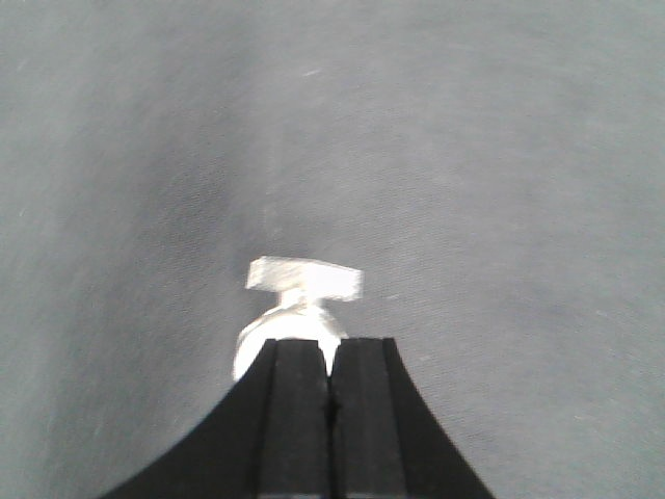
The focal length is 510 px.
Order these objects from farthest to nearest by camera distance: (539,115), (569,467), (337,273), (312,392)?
(539,115), (569,467), (337,273), (312,392)

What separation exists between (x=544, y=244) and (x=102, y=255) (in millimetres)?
251

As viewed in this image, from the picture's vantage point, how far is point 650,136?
0.982 ft

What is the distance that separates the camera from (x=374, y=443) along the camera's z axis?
7.3 centimetres

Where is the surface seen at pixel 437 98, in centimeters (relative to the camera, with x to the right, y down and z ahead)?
(6.9, -7.6, 30.3)

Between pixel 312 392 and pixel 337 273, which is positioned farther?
pixel 337 273

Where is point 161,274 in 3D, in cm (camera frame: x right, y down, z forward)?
(-9.1, 2.8, 29.5)

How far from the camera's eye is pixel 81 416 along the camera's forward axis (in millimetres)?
281

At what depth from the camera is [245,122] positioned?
0.307m

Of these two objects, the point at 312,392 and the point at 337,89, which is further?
the point at 337,89

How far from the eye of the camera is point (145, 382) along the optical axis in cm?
28.4

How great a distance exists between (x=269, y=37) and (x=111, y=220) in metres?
0.144

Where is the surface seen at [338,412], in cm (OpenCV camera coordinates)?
(0.3, 2.9, 8.0)

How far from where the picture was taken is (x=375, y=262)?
0.960 feet

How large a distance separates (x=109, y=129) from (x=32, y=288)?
0.101 metres

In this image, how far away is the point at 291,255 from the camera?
0.296 m

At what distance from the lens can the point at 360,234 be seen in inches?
11.64

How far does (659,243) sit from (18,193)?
0.368 meters

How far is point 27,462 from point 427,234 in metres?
0.251

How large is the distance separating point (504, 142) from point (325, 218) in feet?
0.369

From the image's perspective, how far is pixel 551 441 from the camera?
27.1 centimetres

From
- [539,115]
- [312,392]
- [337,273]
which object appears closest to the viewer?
[312,392]

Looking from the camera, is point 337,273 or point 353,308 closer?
point 337,273
